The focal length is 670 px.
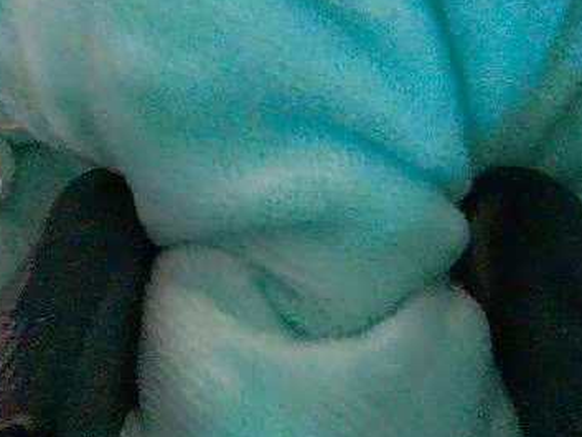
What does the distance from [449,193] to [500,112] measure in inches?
0.45

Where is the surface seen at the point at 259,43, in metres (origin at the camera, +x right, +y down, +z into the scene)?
(-0.003, -0.016, 0.060)

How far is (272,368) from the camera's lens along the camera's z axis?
7.0 cm

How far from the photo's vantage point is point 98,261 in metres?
0.072

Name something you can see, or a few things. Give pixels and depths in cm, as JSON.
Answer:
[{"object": "pillow", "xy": [299, 267], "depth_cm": 7.1}]

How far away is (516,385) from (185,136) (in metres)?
0.046

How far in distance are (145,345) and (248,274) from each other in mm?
14

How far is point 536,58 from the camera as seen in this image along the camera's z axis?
0.075 metres

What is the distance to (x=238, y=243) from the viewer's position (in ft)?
0.238

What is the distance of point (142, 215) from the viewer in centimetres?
7.7

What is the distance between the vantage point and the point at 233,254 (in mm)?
74

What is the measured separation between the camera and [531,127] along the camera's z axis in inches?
3.28

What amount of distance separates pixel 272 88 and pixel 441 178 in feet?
0.080

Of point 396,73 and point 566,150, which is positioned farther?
point 566,150

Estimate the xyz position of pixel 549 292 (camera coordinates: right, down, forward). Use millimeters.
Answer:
(28, 8, 73)

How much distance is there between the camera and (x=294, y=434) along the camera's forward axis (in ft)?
0.226
